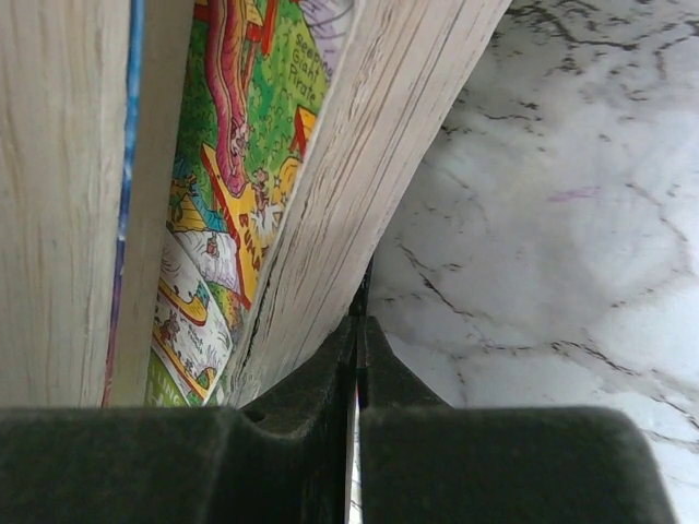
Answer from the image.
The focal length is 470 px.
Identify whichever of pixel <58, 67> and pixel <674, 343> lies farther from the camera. pixel <674, 343>
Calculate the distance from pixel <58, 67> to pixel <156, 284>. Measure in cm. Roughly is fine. 7
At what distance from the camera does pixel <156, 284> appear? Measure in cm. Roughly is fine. 13
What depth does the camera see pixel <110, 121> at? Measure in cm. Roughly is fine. 9
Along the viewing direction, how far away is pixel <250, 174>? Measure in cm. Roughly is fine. 10
